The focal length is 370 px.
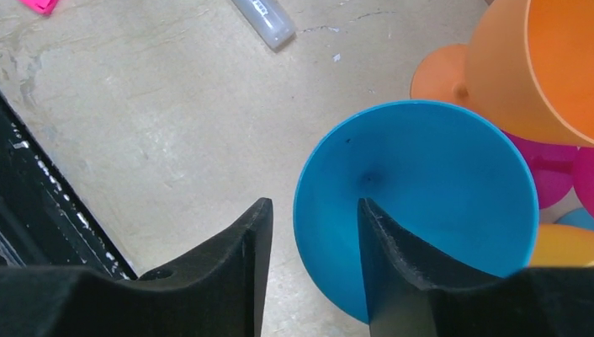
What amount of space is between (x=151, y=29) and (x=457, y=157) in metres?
0.251

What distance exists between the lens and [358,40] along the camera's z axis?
0.280 meters

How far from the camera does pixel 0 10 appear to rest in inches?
11.54

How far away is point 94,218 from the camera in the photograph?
300 millimetres

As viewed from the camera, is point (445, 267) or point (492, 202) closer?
point (445, 267)

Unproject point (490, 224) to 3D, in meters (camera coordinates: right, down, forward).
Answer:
(0.075, 0.022, 0.136)

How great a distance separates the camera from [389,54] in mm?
280

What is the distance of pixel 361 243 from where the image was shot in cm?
14.2

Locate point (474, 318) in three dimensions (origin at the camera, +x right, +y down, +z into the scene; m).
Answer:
(0.023, 0.020, 0.046)

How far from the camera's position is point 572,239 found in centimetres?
14.3

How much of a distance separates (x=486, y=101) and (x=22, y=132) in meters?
0.333

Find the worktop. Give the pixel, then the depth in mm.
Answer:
[166, 110], 291 mm

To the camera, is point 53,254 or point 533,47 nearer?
point 533,47

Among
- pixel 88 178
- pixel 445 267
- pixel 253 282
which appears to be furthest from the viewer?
pixel 88 178

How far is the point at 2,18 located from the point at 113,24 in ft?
0.280

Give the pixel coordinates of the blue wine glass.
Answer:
[436,170]

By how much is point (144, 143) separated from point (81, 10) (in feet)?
0.370

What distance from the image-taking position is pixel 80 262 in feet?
0.981

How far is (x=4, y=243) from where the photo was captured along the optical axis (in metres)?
0.298
